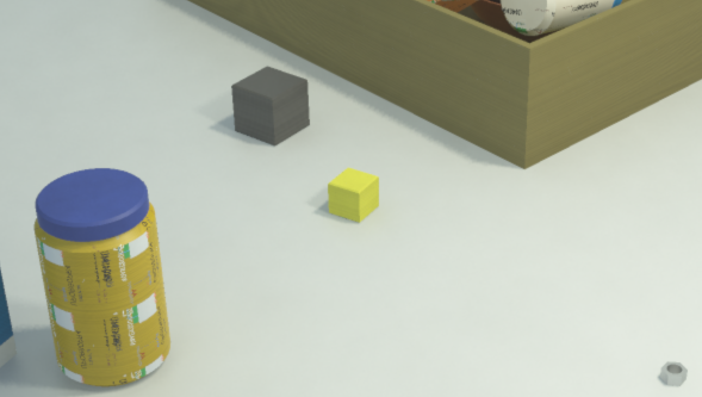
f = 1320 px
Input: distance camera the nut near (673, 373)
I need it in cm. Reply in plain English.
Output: Roughly 93.7 centimeters.
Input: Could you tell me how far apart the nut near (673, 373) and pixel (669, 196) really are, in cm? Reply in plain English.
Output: Approximately 24.4 centimeters.
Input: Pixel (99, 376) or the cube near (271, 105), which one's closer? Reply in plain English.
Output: The closer one is pixel (99, 376).
